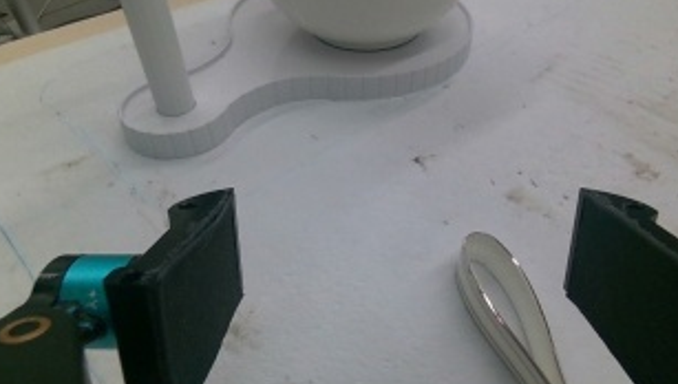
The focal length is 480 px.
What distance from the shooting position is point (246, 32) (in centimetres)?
32.8

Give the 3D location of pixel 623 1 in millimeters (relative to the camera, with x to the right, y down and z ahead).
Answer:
(239, -160, 396)

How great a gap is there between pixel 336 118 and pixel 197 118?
76 millimetres

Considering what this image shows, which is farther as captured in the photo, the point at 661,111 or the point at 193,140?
the point at 661,111

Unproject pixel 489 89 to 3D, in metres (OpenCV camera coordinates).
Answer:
(0.094, -0.064, 0.297)

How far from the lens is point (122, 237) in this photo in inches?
8.43

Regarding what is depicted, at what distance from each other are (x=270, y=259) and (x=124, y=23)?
0.857 ft

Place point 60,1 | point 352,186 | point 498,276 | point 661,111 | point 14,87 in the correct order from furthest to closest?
point 60,1 > point 14,87 > point 661,111 > point 352,186 > point 498,276

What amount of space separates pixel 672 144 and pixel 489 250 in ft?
0.469

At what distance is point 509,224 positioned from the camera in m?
0.216

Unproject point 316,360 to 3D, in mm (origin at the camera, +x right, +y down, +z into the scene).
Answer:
(-8, 61, 170)

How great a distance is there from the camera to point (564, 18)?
37.0cm

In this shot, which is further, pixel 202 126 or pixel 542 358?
pixel 202 126

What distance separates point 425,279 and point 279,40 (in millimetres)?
196

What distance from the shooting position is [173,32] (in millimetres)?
236

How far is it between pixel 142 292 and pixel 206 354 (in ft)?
0.073

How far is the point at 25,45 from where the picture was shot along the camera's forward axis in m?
0.358

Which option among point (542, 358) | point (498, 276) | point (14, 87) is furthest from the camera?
point (14, 87)

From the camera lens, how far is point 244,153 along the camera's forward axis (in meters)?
0.255

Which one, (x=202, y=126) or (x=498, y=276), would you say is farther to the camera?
(x=202, y=126)

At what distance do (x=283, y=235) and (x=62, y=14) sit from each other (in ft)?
6.740

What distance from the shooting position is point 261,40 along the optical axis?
1.045 feet

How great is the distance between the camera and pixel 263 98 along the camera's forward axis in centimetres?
28.0
